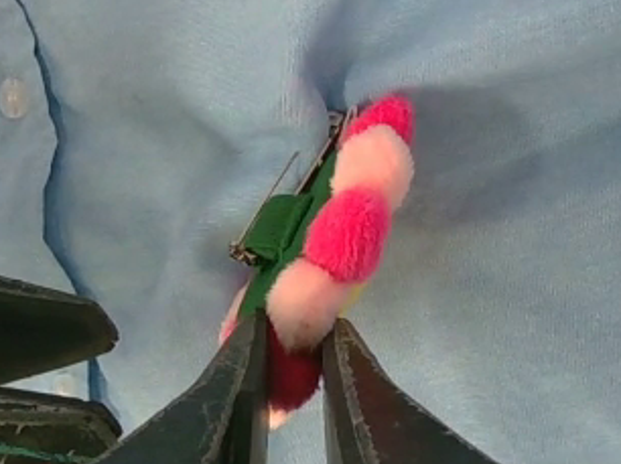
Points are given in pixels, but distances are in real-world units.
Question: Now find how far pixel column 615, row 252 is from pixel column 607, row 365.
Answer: My estimate is 23 mm.

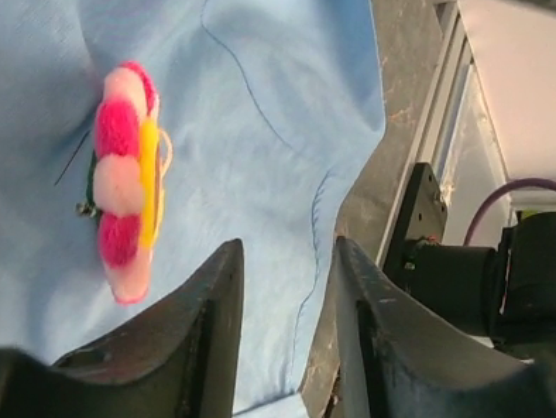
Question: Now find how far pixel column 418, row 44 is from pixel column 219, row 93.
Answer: My estimate is 280 mm.

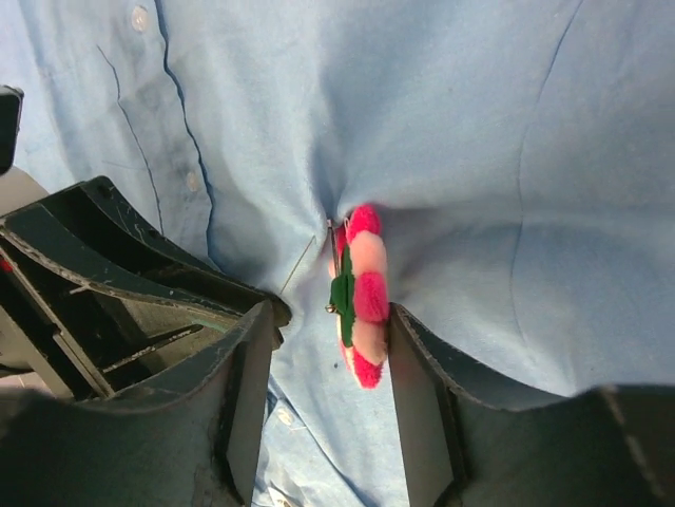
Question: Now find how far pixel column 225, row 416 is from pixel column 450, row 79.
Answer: My estimate is 123 mm.

